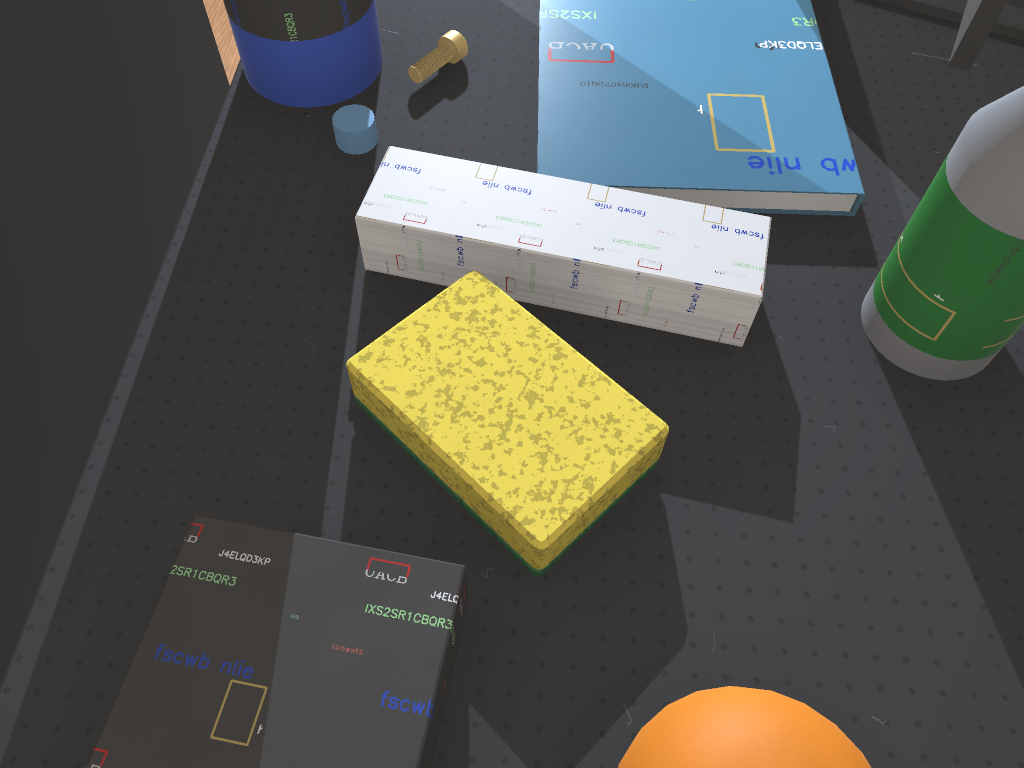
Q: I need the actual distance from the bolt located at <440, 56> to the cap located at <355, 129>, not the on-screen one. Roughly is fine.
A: The real-world distance between the bolt located at <440, 56> and the cap located at <355, 129> is approximately 7 cm.
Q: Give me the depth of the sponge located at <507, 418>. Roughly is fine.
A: Seen from the camera, the sponge located at <507, 418> lies at a depth of 31 cm.
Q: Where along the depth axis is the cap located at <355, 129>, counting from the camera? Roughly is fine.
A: As far as I can tell, the cap located at <355, 129> is 42 cm from the camera.
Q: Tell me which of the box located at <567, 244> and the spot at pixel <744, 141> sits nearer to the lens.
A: In the comparison between the box located at <567, 244> and the spot at pixel <744, 141>, the closer to the camera is the box located at <567, 244>.
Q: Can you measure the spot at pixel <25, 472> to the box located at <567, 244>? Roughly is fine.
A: Straight-line distance, the spot at pixel <25, 472> to the box located at <567, 244>: 47 cm.
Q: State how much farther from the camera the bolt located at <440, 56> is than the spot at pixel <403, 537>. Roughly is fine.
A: Relative to the spot at pixel <403, 537>, the bolt located at <440, 56> is further back by 14 cm.
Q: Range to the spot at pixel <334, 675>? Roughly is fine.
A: In this image, the depth of the spot at pixel <334, 675> is roughly 25 cm.
